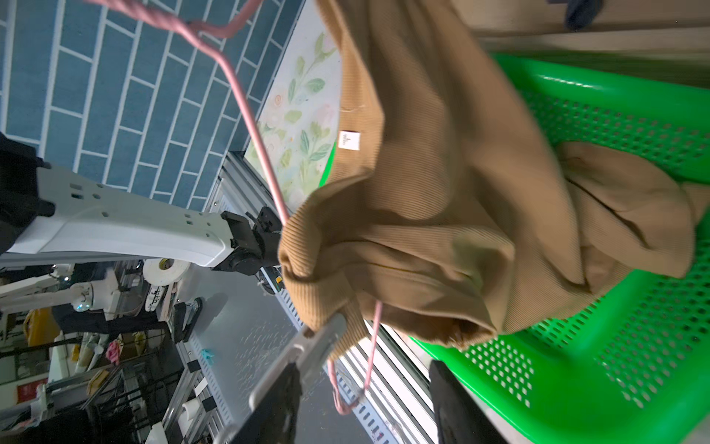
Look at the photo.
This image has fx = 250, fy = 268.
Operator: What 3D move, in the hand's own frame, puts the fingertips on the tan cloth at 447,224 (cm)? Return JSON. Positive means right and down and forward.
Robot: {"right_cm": 6.0, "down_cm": -1.4, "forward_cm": 9.4}
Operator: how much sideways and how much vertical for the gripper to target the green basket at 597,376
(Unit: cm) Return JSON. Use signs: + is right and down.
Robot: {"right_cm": 22.5, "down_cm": 13.3}
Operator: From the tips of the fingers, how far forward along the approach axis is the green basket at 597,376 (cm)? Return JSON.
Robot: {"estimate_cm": 9.3}
